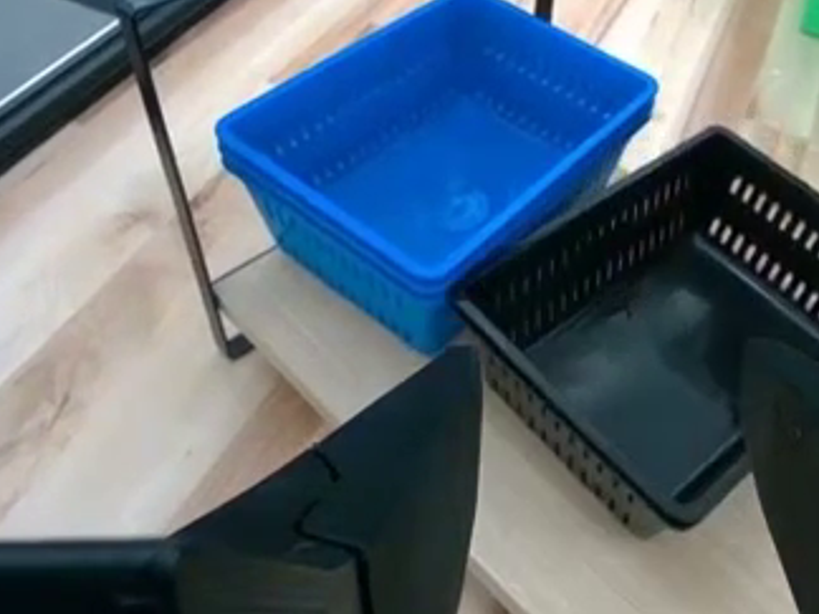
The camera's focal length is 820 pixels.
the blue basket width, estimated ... 0.159 m.
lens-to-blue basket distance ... 0.390 m.
